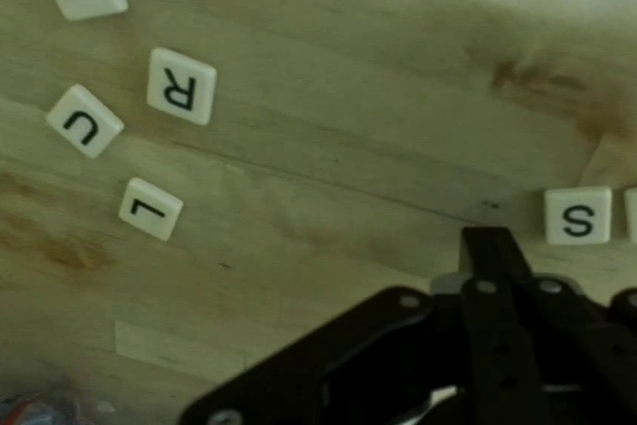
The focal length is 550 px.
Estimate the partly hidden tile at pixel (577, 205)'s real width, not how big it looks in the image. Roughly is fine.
2 centimeters
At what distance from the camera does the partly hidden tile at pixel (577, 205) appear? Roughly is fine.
17 centimeters
